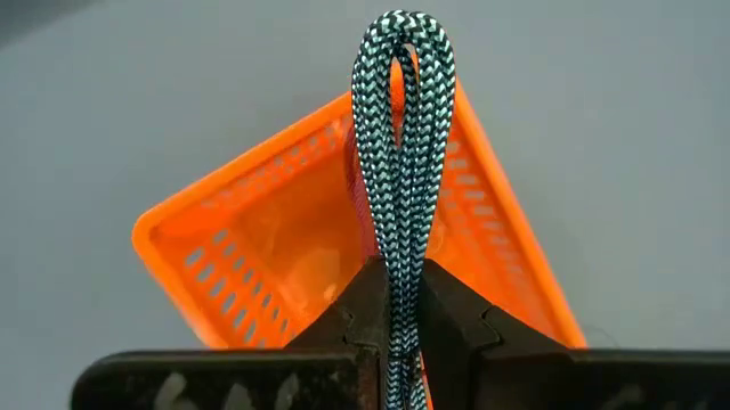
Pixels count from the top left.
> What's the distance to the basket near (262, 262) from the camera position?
About 16.6 centimetres from the camera.
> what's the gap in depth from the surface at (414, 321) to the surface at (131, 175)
Around 6.1 centimetres, I think.
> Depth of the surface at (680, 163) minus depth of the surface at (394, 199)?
Around 10.0 centimetres deeper.
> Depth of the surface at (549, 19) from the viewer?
It's roughly 16.5 centimetres from the lens.
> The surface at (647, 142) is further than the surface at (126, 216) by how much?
About 2.7 centimetres further away.
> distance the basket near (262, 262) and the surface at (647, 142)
Close to 19.5 centimetres.
